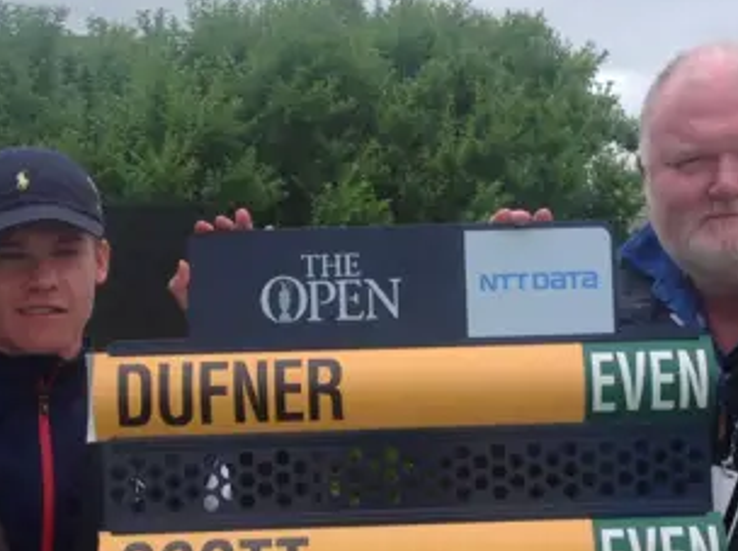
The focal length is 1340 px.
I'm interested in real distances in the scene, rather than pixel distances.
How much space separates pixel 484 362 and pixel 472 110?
10251 mm

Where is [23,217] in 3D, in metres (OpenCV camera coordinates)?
(-0.51, -0.08, 1.99)

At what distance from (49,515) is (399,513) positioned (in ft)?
2.33

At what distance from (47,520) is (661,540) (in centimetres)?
95

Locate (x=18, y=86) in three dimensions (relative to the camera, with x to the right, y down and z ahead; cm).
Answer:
(-285, -153, 1109)

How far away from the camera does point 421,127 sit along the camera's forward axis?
11.1 metres

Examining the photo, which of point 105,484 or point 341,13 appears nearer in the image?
point 105,484

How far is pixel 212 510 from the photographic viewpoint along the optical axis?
4.81 ft

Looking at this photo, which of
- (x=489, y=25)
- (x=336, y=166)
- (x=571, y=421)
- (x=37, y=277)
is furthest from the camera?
(x=489, y=25)

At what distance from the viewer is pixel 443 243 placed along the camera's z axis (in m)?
1.50

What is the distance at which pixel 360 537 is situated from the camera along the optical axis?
1444mm

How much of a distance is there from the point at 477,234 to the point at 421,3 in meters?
11.6

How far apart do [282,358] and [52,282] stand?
0.70 metres

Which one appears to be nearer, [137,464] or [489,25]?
[137,464]

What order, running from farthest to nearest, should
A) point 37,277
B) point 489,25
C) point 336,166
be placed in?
point 489,25 → point 336,166 → point 37,277

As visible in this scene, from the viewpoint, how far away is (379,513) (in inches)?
57.8

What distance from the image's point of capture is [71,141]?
10.1 metres

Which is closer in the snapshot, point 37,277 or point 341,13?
point 37,277

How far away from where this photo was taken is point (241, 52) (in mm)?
11765

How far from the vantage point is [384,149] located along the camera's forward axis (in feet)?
35.4

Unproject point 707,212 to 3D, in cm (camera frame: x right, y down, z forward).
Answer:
(52, -10, 205)

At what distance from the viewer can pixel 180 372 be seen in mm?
1457

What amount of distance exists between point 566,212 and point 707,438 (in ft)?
35.1
